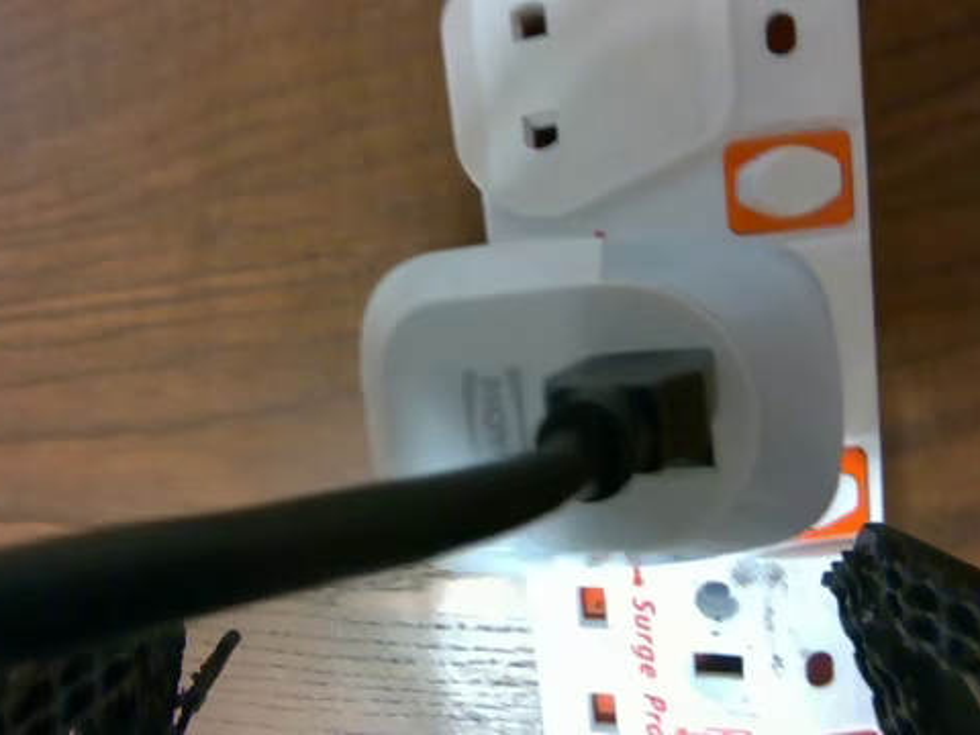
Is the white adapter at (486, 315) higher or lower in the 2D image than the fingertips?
higher
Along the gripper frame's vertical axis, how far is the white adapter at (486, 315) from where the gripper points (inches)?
up: 1.6
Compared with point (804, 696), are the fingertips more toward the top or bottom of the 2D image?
top
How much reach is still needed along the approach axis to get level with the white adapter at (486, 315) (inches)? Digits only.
0.5
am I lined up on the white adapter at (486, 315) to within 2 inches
yes
